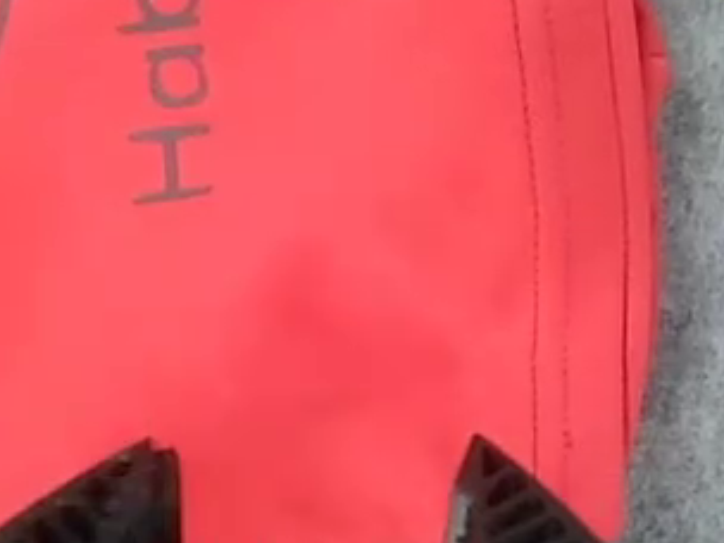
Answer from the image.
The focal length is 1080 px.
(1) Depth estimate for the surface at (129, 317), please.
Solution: 21.6 centimetres
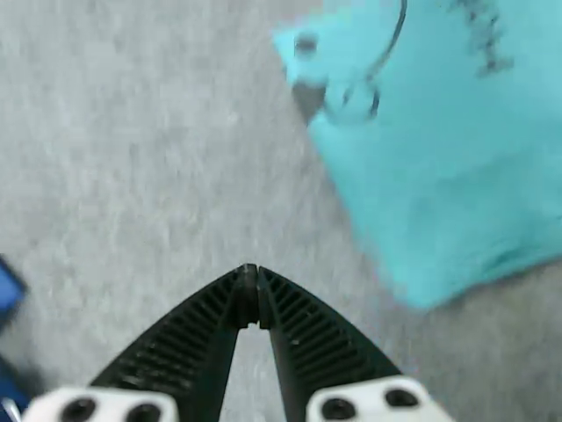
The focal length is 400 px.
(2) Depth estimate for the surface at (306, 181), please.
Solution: 20.0 centimetres
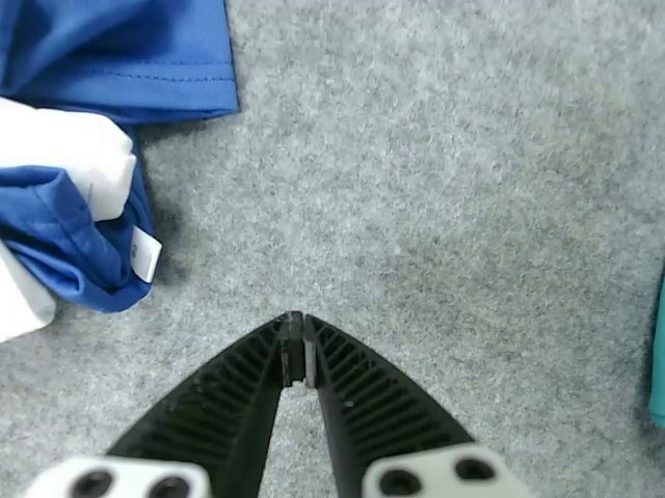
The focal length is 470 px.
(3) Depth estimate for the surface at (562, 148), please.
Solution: 17.5 centimetres
